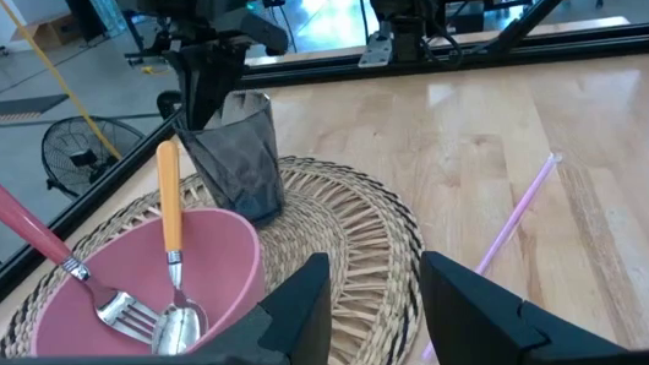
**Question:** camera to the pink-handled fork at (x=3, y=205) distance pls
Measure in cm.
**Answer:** 27.1

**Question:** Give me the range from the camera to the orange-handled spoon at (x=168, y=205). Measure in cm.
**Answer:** 31.6

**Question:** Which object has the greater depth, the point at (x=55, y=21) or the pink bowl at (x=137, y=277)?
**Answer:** point at (x=55, y=21)

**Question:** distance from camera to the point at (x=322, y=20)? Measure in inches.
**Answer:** 154.7

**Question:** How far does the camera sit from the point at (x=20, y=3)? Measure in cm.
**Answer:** 506.8

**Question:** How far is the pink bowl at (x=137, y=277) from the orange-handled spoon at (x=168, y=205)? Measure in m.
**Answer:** 0.064

